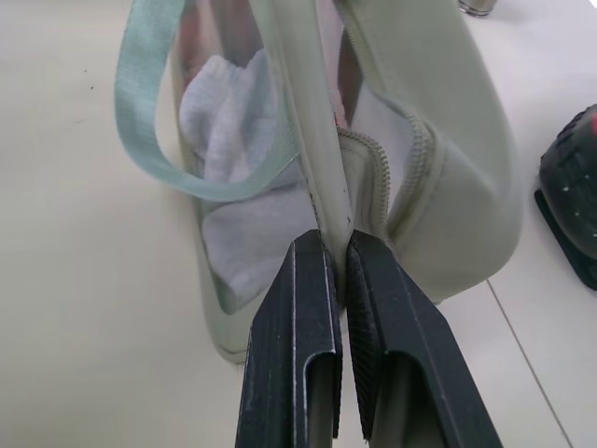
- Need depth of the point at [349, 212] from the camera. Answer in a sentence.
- Relative to the camera, the point at [349, 212] sits at a depth of 8.4 cm.
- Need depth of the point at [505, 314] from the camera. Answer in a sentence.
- Relative to the camera, the point at [505, 314] sits at a depth of 25.0 cm.
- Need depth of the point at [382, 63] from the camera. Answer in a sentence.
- Relative to the camera, the point at [382, 63] sits at a depth of 12.0 cm.
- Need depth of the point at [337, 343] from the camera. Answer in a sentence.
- Relative to the camera, the point at [337, 343] sits at a depth of 5.9 cm.
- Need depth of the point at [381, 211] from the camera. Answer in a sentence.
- Relative to the camera, the point at [381, 211] sits at a depth of 9.7 cm.
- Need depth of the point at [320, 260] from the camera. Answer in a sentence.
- Relative to the camera, the point at [320, 260] sits at a depth of 7.5 cm.
